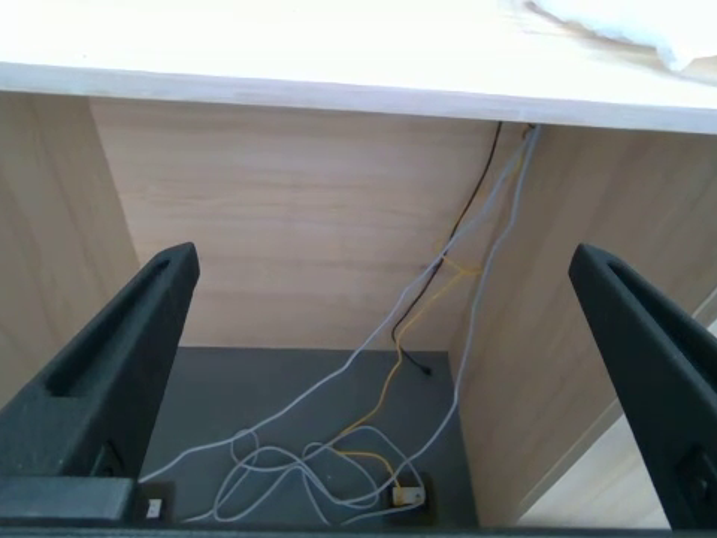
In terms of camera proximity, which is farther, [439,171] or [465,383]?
[465,383]

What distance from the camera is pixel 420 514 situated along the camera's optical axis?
3.510 feet

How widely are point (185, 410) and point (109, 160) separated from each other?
0.593 m

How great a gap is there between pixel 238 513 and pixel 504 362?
628 mm

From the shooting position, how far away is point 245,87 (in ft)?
0.940

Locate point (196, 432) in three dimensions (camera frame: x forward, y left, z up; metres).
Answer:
(1.142, 0.368, -0.374)

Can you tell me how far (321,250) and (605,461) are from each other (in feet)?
2.077

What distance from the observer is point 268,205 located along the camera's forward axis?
0.978 m

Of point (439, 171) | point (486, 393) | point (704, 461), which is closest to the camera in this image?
point (704, 461)

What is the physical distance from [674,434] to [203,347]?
1287 mm

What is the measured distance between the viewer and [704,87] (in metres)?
0.330

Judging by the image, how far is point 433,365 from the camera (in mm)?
1292

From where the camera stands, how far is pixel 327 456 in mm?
1127

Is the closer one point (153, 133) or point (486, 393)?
point (153, 133)

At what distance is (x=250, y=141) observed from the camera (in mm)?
879

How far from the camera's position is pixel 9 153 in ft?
2.049

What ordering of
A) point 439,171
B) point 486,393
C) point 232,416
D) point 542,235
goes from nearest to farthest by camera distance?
1. point 542,235
2. point 439,171
3. point 486,393
4. point 232,416

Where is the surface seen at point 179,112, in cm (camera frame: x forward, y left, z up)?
(84.0, 29.5, 25.8)

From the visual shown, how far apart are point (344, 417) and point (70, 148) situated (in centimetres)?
79.0

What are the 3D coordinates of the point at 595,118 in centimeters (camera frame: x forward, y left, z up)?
(30.8, -14.3, 9.1)

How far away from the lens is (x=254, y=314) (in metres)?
1.205

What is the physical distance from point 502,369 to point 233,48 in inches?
32.18

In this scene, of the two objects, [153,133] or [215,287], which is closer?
[153,133]
